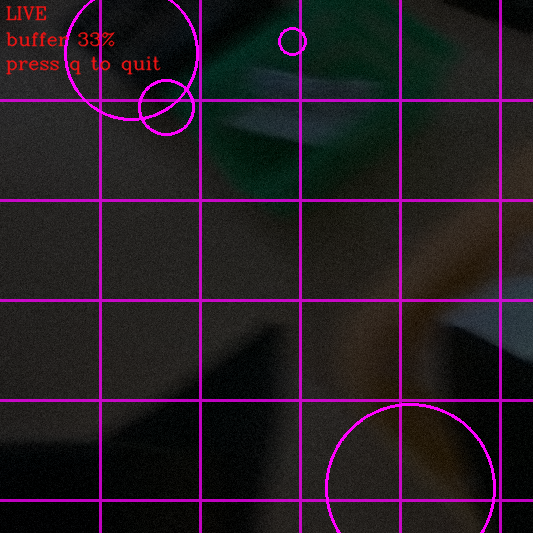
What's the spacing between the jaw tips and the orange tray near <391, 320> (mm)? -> 116
